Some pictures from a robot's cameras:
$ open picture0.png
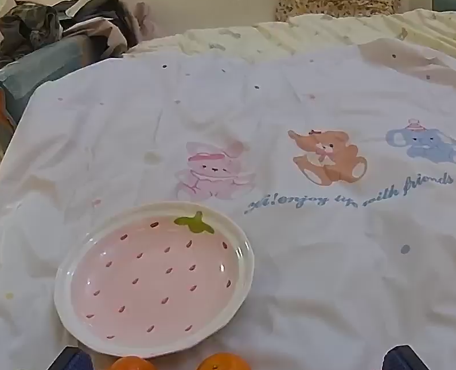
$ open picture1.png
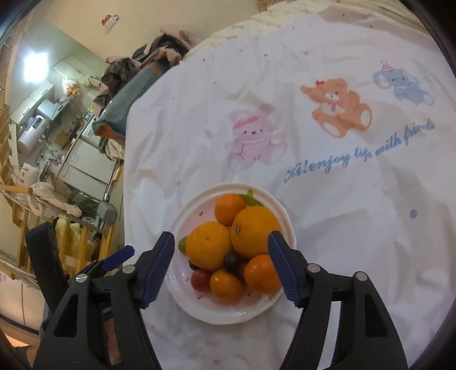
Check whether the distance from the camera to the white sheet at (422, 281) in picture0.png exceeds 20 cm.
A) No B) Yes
B

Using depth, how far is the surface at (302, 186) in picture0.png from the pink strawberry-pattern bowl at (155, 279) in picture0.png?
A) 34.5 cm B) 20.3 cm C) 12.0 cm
B

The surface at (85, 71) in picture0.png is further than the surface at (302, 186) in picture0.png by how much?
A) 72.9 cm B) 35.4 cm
B

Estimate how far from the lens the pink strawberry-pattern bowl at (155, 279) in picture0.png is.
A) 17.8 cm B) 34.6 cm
B

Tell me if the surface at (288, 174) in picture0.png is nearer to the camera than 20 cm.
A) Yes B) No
B

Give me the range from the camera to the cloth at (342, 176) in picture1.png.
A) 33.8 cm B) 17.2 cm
B

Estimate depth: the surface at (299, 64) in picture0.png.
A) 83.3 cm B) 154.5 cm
A

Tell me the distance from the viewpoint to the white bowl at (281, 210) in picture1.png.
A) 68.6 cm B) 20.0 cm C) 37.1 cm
B

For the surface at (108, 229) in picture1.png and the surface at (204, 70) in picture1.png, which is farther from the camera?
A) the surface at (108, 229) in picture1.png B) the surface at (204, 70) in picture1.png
A

